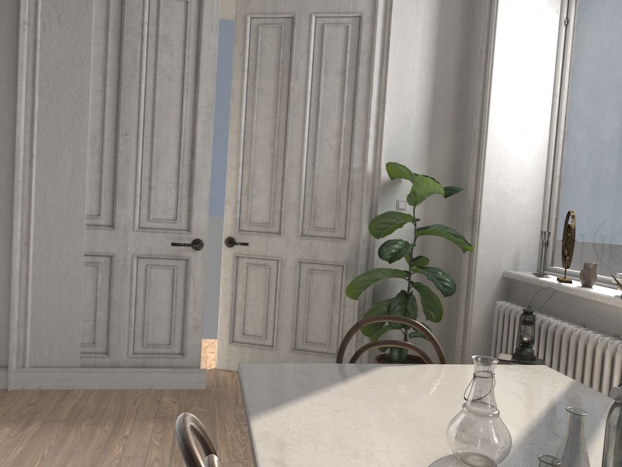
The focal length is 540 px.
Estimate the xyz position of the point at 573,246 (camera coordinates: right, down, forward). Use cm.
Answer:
(149, 5, 306)

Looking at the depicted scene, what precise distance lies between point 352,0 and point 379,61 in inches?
18.7

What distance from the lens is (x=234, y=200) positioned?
4055 millimetres

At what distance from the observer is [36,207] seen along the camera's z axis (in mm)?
3440

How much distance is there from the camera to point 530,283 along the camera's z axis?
11.1 feet

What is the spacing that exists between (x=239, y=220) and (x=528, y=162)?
210cm

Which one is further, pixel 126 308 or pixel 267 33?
pixel 267 33

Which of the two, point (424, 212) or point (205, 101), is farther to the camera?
point (424, 212)

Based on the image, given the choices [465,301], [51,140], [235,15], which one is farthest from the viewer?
[235,15]

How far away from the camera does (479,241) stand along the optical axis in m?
3.64

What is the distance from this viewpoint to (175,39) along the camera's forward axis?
3.57 meters

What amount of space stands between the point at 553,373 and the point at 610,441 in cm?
101

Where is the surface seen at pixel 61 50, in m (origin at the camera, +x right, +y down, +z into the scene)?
(-1.58, -1.18, 3.40)

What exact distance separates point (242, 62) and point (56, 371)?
2.50 metres

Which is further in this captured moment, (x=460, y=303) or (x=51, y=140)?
(x=460, y=303)

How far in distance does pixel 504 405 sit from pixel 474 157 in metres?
2.49

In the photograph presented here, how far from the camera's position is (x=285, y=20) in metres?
3.93

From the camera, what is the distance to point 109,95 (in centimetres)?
351

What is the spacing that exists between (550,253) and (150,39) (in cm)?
303

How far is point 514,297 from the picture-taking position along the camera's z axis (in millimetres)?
3663

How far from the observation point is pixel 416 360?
3.74 metres

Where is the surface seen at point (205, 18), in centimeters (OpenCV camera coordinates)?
(-70, -146, 357)

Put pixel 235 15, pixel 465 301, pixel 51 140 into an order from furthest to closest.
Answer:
pixel 235 15 → pixel 465 301 → pixel 51 140
